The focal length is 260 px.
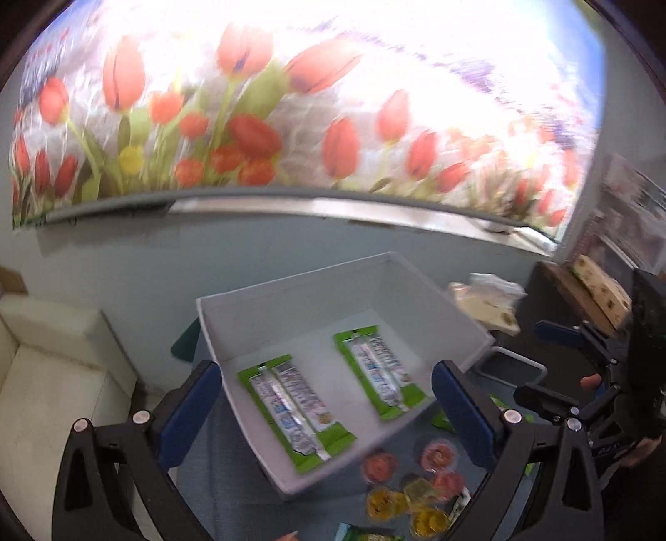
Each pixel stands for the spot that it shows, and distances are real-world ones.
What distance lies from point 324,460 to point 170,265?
445mm

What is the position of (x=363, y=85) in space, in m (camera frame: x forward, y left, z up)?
(0.284, -0.049, 0.293)

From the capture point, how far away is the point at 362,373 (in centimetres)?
33.1

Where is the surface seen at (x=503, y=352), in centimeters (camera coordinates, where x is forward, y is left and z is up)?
(32.8, -27.5, -10.1)

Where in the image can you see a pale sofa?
(45, 374)

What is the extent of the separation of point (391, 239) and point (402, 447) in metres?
0.37

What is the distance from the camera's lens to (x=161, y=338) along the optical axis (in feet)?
1.86

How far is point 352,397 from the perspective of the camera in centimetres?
31.0

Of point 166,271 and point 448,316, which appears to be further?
point 166,271

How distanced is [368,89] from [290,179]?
186 mm

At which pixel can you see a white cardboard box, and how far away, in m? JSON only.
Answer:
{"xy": [453, 328], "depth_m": 0.317}

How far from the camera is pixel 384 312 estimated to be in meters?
0.42

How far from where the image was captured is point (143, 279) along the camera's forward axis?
1.478 feet

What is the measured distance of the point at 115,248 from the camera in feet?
1.28

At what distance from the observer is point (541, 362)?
30.7 cm

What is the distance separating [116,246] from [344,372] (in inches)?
20.01

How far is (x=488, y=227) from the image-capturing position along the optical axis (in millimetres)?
560

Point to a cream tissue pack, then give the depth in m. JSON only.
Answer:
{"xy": [487, 305], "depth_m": 0.382}

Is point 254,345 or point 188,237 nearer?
point 254,345

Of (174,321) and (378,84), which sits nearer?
(378,84)
